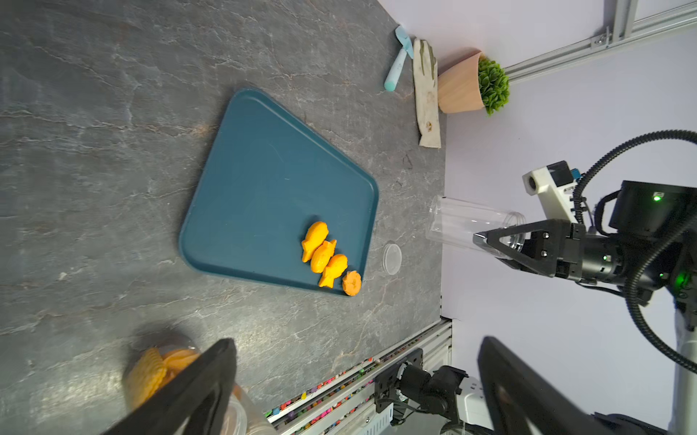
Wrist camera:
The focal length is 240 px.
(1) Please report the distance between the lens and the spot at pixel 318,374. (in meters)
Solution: Around 0.396 m
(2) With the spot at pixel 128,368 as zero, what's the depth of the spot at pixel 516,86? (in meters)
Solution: Around 0.467 m
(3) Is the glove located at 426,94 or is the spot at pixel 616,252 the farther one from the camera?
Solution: The glove located at 426,94
